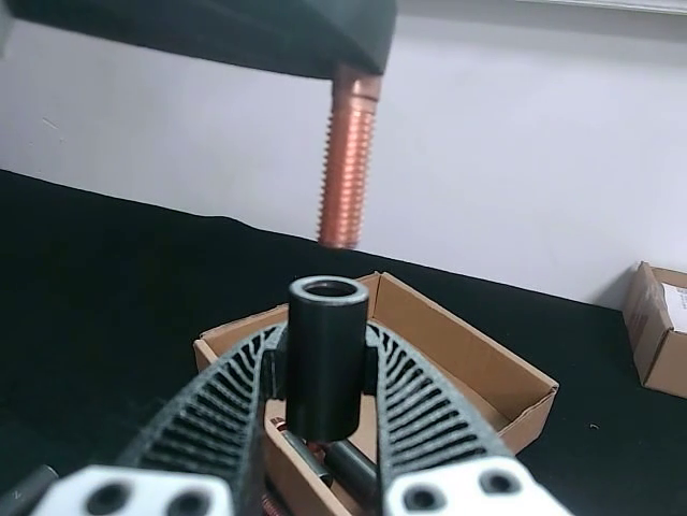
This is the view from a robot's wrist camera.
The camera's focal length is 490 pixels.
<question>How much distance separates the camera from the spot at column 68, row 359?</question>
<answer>Measured from the camera, the spot at column 68, row 359 is 36.1 cm away.</answer>
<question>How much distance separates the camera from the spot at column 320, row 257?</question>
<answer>Measured from the camera, the spot at column 320, row 257 is 53.4 cm away.</answer>
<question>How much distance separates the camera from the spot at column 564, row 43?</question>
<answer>Measured from the camera, the spot at column 564, row 43 is 37.9 cm away.</answer>
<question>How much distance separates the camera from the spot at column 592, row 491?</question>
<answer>Measured from the camera, the spot at column 592, row 491 is 27.2 cm away.</answer>
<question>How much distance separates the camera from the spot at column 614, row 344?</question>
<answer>Measured from the camera, the spot at column 614, row 344 is 40.2 cm away.</answer>
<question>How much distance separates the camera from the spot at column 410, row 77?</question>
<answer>Measured from the camera, the spot at column 410, row 77 is 42.8 cm away.</answer>
